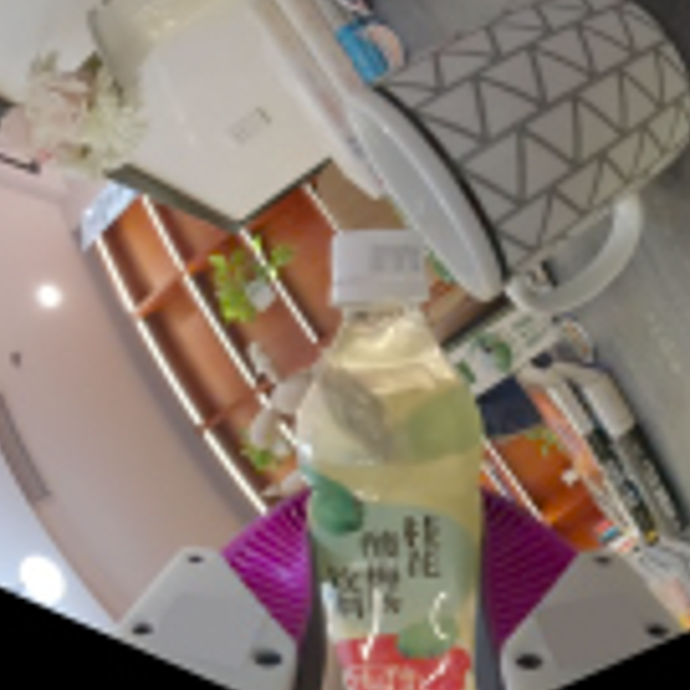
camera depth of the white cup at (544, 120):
0.092 m.
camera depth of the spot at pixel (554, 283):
0.341 m.
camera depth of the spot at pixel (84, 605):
1.203 m.
